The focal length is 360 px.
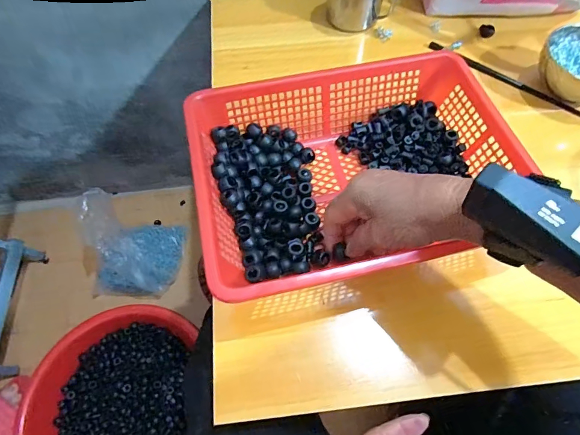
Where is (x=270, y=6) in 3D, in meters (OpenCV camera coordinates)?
(-0.030, -0.327, 0.565)

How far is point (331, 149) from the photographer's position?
42.5cm

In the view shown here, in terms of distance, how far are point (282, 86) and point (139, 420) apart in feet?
2.106

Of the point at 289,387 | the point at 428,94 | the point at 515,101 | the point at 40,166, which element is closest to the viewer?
the point at 289,387

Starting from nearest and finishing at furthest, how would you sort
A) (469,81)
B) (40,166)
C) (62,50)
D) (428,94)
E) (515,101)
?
(469,81)
(428,94)
(515,101)
(62,50)
(40,166)

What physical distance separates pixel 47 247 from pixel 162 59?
591 mm

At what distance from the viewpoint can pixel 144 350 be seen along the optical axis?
0.723m

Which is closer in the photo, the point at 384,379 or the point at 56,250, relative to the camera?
the point at 384,379

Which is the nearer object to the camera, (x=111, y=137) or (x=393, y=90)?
(x=393, y=90)

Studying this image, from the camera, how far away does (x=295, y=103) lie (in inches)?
15.72

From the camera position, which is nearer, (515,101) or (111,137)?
(515,101)

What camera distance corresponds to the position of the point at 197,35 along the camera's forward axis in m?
0.641

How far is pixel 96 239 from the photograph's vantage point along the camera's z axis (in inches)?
31.37

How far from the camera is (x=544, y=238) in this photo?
0.194 m

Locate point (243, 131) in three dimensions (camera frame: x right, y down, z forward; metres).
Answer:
(-0.051, -0.095, 0.404)

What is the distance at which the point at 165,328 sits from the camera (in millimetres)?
745

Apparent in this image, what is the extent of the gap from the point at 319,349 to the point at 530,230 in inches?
7.77

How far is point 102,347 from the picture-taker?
0.729 m

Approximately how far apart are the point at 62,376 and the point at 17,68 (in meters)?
0.572

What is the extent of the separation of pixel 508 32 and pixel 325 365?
522 millimetres

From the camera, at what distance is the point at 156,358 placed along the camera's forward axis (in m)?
0.718

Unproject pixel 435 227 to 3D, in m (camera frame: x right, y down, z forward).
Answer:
(0.106, 0.007, 0.266)

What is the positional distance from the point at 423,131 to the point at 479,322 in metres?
0.201
